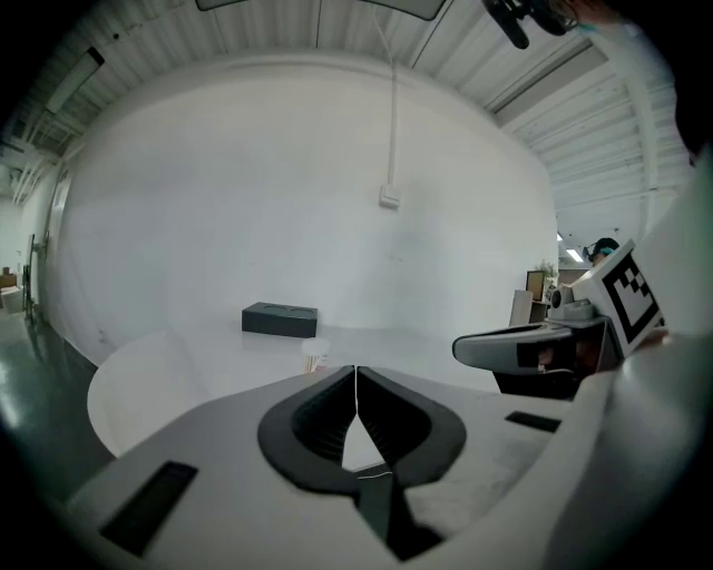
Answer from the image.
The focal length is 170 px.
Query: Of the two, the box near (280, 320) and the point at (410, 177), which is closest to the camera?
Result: The box near (280, 320).
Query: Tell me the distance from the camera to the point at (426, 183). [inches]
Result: 27.9 inches.
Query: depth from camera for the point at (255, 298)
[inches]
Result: 23.8 inches.
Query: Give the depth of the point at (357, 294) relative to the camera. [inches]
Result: 26.9 inches.
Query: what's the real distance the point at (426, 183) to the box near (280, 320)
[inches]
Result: 33.9 inches.
